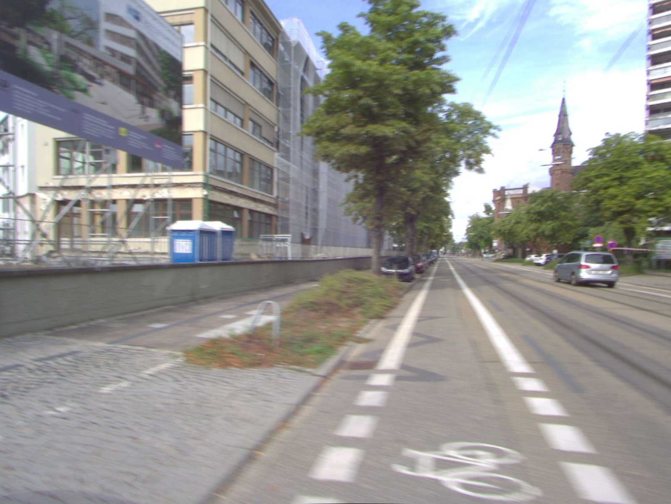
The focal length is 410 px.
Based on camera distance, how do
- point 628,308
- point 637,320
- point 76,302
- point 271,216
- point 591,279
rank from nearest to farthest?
point 76,302 < point 637,320 < point 628,308 < point 591,279 < point 271,216

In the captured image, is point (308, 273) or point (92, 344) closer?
point (92, 344)

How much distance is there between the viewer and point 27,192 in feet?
135

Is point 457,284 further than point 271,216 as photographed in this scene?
No

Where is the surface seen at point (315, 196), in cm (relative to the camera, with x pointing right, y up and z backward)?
(-207, 567, -4414)

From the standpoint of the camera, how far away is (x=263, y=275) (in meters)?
15.0

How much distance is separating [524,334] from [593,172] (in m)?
30.5

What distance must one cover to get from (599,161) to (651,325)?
29102mm

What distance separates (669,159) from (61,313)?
36223 mm

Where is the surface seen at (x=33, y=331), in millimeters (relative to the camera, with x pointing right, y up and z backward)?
(-4810, -1226, -6768)

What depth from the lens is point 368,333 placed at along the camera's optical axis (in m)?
8.32

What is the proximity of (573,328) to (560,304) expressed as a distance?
4.71 metres

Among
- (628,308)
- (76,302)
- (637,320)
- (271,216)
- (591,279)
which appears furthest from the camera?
(271,216)

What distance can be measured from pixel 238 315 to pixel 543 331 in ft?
21.5

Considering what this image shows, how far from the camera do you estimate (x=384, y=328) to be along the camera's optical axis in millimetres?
8884

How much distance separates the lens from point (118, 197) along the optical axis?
2914 cm

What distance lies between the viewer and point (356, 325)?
876 centimetres

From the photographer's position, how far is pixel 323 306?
30.6 ft

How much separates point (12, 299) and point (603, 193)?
34542mm

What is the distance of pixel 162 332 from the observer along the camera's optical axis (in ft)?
24.5

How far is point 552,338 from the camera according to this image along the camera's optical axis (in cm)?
749

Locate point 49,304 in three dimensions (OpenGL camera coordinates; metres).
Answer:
(-4.72, -0.84, -7.01)

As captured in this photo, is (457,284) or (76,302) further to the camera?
(457,284)
